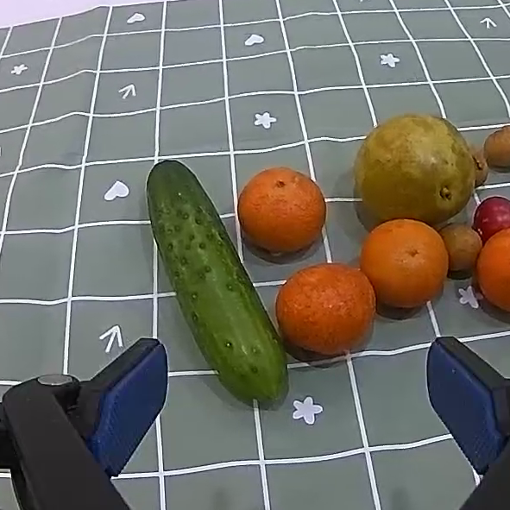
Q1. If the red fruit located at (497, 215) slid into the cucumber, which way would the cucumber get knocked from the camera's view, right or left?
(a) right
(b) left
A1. b

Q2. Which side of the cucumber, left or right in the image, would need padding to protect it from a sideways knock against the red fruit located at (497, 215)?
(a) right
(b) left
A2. a

